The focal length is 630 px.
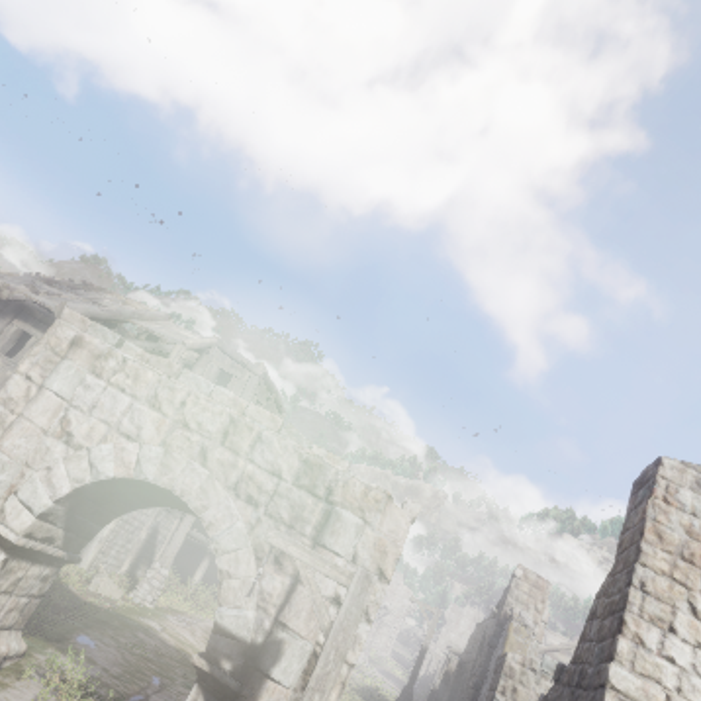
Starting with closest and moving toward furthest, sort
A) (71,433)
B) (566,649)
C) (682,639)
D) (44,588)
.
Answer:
1. (682,639)
2. (71,433)
3. (44,588)
4. (566,649)

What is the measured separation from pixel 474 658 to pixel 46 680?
870 inches

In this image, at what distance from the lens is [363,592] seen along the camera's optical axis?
27.1 ft

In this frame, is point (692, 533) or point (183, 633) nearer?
point (692, 533)

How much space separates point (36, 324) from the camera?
777 inches

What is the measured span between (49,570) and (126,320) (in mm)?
11605

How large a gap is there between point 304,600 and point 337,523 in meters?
1.21

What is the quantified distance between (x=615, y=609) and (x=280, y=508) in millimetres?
5405

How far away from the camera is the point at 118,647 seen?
1489 centimetres

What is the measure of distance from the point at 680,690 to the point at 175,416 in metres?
8.52

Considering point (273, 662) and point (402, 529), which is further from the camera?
point (402, 529)

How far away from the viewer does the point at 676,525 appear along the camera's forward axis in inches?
425

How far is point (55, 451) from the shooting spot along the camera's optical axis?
35.2ft

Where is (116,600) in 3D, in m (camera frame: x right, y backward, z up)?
(-7.19, -19.27, -7.44)

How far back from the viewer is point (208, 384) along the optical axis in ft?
37.4

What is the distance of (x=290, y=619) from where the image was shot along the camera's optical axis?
9.77m

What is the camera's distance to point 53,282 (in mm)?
24212

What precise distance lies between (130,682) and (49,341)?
7.36 meters

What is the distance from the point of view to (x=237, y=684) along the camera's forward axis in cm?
942

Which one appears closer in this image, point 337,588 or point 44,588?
point 337,588

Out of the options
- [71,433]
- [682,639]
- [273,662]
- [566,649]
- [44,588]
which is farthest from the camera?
[566,649]

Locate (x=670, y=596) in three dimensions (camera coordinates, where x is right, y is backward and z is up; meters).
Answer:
(4.65, -10.40, -3.56)

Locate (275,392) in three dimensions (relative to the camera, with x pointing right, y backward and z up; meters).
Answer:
(-3.24, -25.73, -1.62)
